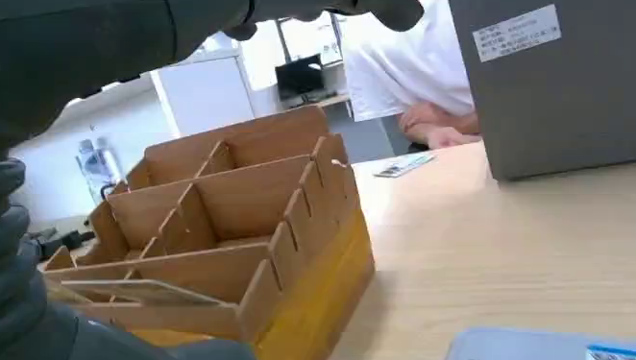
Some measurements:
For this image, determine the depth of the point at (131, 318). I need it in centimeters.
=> 23.5 cm.
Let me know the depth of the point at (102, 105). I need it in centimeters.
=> 86.5 cm.
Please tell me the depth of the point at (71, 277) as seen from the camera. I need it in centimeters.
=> 28.0 cm.
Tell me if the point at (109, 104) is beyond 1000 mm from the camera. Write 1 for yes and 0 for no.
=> 0
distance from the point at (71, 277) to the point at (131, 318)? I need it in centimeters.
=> 7.7 cm.
